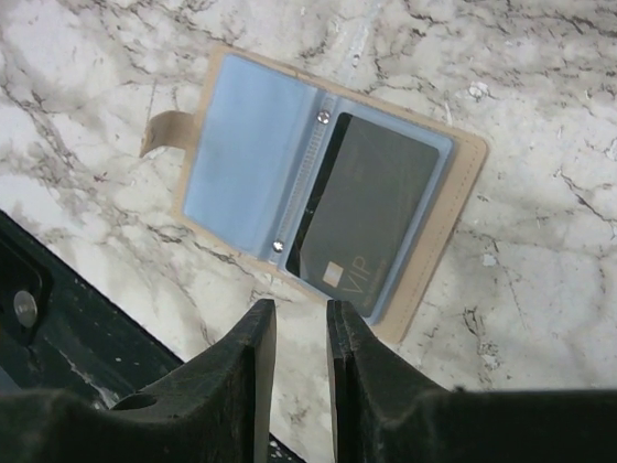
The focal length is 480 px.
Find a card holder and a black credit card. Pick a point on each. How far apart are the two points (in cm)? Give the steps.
Card holder: pixel (328, 178), depth ≈ 23.7 cm
Black credit card: pixel (377, 167), depth ≈ 22.0 cm
Offset in the image plane ≈ 2.2 cm
Depth offset = 23.7 − 22.0 = 1.7 cm
Straight-line distance = √(offset in the image plane² + depth offset²) = √(2.2² + 1.7²) = 2.8 cm
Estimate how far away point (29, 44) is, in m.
0.348
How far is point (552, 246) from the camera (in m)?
0.198
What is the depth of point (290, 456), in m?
0.275
